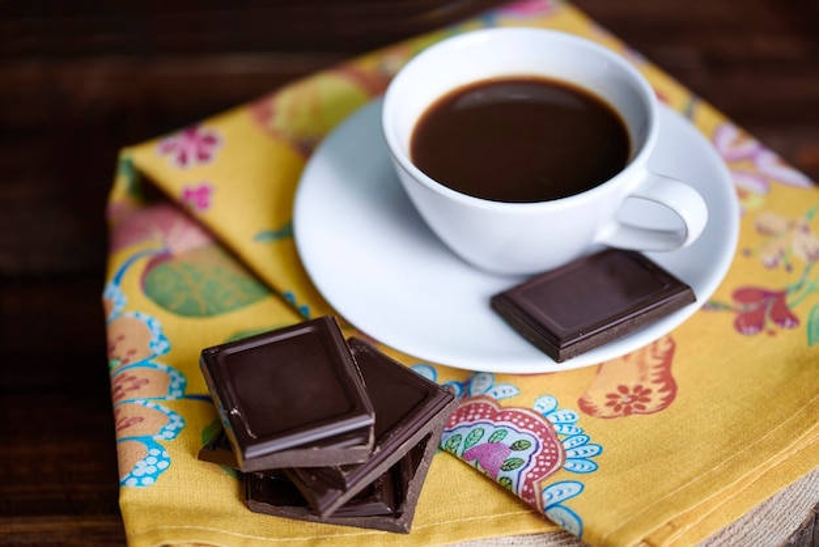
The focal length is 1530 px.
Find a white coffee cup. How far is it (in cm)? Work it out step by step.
Pixel: (539, 219)
Edge pixels: (393, 80), (696, 237)
Apparent size = sqrt((696 - 393)^2 + (237 - 80)^2) = 341 px
Real size: about 9.1 cm
Depth = focal length * real size / apparent size = 1530 * 9.1 / 341 = 40.8 cm
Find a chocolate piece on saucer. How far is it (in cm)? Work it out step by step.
Pixel: (590, 301)
Edge pixels: (506, 319), (684, 283)
Apparent size = sqrt((684 - 506)^2 + (319 - 283)^2) = 182 px
Real size: about 4.7 cm
Depth = focal length * real size / apparent size = 1530 * 4.7 / 182 = 39.5 cm
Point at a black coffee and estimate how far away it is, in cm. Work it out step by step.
Pixel: (521, 140)
Edge pixels: (414, 140), (628, 140)
Apparent size = 628 - 414 = 214 px
Real size: about 6.0 cm
Depth = focal length * real size / apparent size = 1530 * 6.0 / 214 = 42.9 cm
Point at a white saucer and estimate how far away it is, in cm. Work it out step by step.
Pixel: (442, 284)
Edge pixels: (301, 253), (733, 253)
Apparent size = 733 - 301 = 432 px
Real size: about 11.9 cm
Depth = focal length * real size / apparent size = 1530 * 11.9 / 432 = 42.1 cm
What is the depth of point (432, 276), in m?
0.42
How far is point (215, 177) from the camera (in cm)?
46.4
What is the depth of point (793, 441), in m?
0.38
